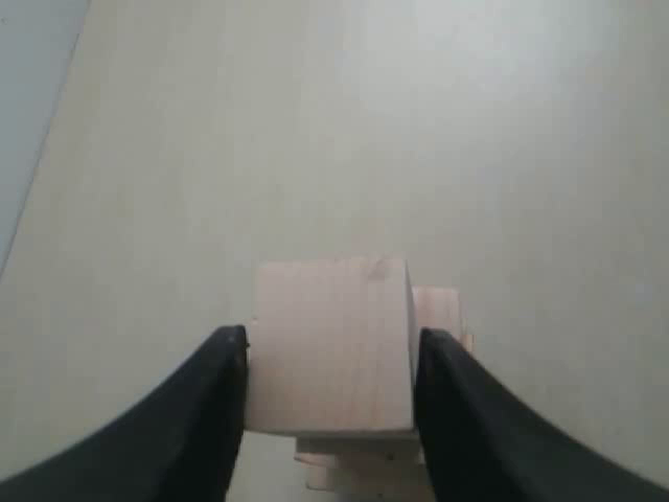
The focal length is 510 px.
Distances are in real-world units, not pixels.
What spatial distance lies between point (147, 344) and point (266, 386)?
0.303 meters

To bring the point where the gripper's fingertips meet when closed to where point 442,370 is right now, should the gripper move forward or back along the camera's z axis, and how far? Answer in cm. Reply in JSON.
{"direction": "back", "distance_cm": 2.3}

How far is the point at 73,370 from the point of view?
0.387 m

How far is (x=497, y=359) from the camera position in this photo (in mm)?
325

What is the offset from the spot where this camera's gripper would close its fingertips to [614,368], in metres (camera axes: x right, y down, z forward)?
(0.165, 0.052, 0.189)

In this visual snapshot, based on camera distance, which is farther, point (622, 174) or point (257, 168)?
point (257, 168)

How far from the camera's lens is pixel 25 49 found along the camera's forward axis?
1.591 feet

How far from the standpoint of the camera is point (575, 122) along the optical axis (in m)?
0.380

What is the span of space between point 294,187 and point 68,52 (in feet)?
1.023

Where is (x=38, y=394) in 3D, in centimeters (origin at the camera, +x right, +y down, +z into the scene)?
(-21.8, 12.4, 38.5)

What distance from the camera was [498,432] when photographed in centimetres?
7.6

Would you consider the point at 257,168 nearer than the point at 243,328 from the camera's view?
No

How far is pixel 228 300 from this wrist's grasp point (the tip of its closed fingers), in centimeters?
27.5

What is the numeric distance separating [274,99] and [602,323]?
0.307m

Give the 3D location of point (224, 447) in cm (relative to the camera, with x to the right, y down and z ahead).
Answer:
(-2.0, 4.0, 9.5)

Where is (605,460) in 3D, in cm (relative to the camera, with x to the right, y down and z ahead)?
(3.7, 3.2, 7.0)

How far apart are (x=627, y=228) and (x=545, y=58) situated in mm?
152

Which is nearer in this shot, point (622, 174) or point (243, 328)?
point (243, 328)

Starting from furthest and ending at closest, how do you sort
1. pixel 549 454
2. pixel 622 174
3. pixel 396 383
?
1. pixel 622 174
2. pixel 396 383
3. pixel 549 454

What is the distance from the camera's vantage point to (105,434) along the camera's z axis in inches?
2.90

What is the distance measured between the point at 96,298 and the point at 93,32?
0.982 ft

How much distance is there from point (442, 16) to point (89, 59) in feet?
1.151

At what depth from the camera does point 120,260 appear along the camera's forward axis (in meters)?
0.418

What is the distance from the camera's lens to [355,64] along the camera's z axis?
44.8 cm

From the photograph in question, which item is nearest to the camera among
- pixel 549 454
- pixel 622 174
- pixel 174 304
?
pixel 549 454

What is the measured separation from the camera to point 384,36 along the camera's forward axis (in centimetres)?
45.4

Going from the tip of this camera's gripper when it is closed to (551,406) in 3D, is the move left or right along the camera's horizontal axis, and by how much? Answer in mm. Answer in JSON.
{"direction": "right", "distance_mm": 128}
